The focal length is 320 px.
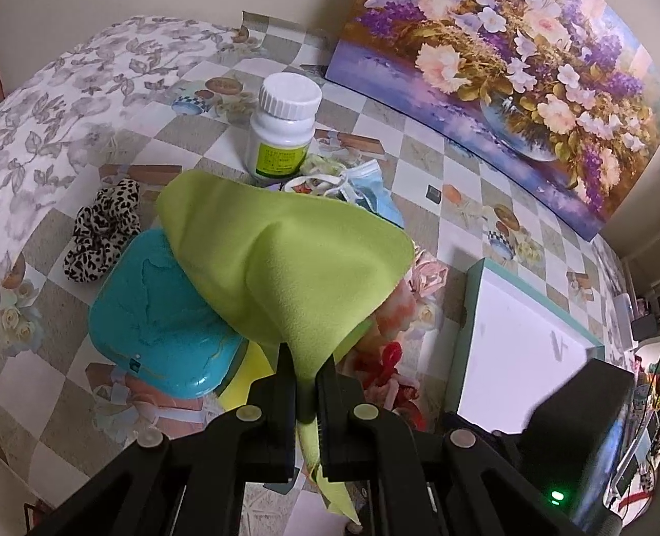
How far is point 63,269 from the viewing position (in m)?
0.201

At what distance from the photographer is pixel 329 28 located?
17.12 inches

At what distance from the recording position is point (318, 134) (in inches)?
14.08

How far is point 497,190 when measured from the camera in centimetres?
42.6

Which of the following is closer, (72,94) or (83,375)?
(83,375)

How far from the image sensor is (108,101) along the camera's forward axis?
293mm

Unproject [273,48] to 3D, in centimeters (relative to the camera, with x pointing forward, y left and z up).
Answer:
(42.7, 8.5, 36.8)

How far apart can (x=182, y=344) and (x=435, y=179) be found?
359 millimetres

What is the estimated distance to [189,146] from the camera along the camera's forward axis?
0.295 m

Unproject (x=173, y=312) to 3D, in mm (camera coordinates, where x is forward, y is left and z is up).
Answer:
(140, 76, -22)

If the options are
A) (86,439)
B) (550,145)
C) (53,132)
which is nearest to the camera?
(86,439)

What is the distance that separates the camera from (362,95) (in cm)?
43.1

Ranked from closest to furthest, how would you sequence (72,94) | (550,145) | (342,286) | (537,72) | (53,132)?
(342,286), (53,132), (72,94), (537,72), (550,145)

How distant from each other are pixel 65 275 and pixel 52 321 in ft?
0.141

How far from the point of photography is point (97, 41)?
13.77 inches

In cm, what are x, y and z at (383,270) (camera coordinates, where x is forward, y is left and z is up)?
(12.0, -2.1, -0.1)

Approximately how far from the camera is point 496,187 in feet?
1.408

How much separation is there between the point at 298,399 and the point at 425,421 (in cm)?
19.8

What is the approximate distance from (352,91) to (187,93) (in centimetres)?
24.4

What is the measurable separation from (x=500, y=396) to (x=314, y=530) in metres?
0.221

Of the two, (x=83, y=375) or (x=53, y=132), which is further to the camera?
(x=53, y=132)

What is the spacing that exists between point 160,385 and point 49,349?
0.147m

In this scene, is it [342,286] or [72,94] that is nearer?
[342,286]
